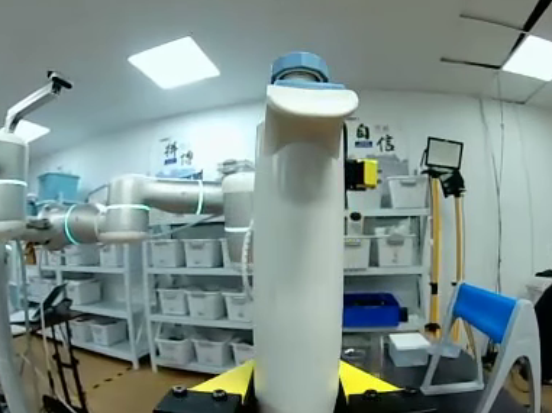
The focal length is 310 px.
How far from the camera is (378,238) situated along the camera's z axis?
204.6cm

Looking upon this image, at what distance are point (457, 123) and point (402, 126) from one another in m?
0.581

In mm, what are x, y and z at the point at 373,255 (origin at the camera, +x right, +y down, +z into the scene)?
(706, 349, 2129)

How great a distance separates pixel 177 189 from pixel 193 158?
2380mm

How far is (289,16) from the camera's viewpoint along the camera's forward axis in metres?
1.821

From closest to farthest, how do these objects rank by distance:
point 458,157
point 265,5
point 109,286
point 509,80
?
point 265,5 → point 458,157 → point 509,80 → point 109,286

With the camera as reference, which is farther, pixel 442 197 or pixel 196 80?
pixel 196 80

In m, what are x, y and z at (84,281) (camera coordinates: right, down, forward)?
(-2.114, 0.733, 2.806)

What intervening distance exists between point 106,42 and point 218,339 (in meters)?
2.589

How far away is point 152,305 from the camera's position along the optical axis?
8.998ft

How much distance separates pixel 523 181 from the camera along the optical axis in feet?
7.549

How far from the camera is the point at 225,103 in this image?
3.128 metres

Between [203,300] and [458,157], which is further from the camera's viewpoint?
[203,300]

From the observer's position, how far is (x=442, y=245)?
2.380 m

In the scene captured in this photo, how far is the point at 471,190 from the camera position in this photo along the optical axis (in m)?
2.426

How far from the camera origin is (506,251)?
2.260 metres

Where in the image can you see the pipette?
[300,305]

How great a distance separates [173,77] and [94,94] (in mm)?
937
